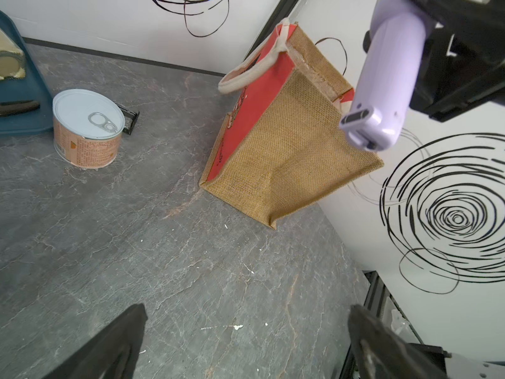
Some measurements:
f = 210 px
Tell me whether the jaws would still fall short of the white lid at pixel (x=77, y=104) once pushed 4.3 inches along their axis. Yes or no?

Yes

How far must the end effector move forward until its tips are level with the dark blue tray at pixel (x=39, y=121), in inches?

9.0 inches

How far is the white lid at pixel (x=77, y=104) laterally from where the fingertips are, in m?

Left: 0.212 meters

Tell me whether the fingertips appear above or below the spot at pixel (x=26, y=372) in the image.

Above

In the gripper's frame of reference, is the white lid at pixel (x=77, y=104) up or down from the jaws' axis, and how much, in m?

Up: 0.059 meters

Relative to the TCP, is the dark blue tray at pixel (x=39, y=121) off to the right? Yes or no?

No

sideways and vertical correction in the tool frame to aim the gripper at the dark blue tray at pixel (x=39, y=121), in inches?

Left: 10.8 inches, up: 1.5 inches

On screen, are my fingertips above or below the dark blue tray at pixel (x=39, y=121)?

Below

